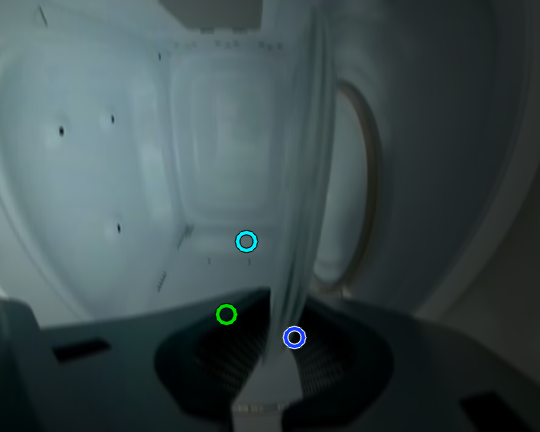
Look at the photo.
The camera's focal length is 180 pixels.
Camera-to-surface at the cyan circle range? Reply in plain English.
It's about 0.322 meters away.
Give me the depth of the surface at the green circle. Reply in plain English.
Close to 0.061 meters.
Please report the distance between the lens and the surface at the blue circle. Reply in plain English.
0.077 meters, roughly.
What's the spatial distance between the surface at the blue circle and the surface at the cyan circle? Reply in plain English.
Roughly 0.251 meters.
